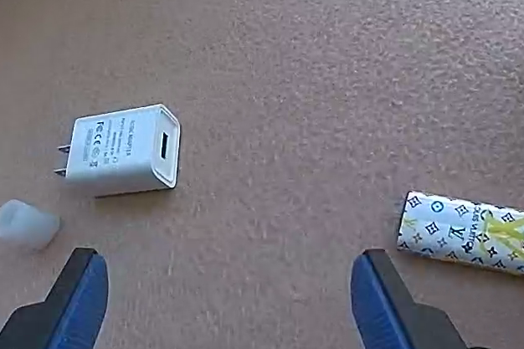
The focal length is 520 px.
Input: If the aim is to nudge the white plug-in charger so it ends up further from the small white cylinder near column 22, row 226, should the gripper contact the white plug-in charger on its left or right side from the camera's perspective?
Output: Left
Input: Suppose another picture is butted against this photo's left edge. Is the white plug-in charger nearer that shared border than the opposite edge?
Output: Yes
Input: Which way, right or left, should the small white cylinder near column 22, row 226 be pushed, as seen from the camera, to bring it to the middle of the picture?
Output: Right
